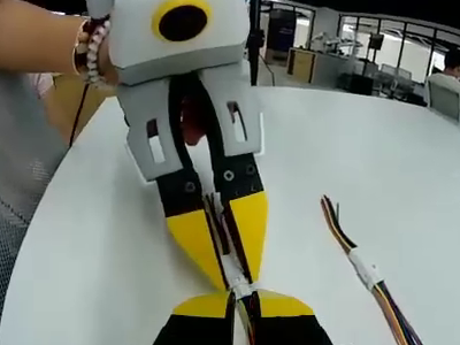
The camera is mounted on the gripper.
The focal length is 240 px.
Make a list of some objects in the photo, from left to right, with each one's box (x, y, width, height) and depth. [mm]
- beaded bracelet: [72, 18, 38, 68]; 139 mm
- white office chair: [374, 66, 22, 29]; 4053 mm

